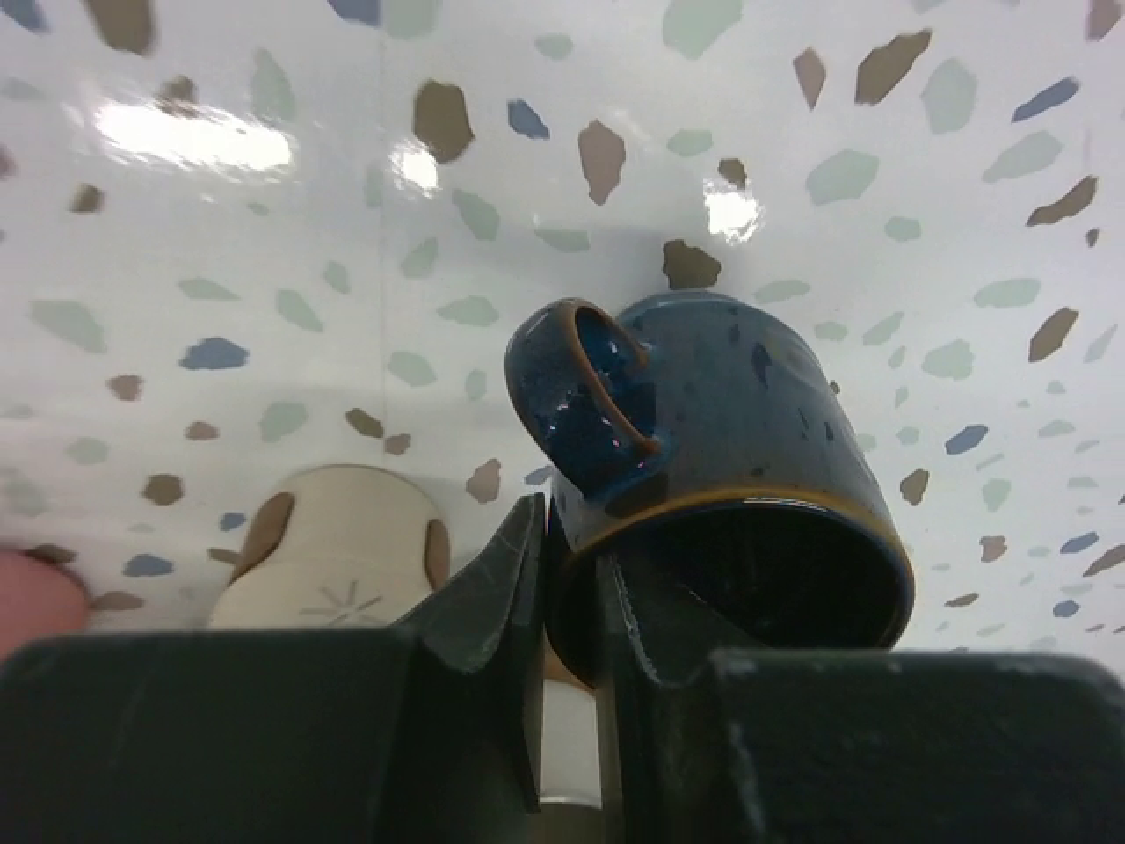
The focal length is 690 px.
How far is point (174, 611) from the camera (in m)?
0.270
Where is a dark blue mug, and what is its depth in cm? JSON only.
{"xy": [689, 422], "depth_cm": 11.7}
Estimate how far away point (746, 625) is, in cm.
14.6
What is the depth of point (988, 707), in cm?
3.1
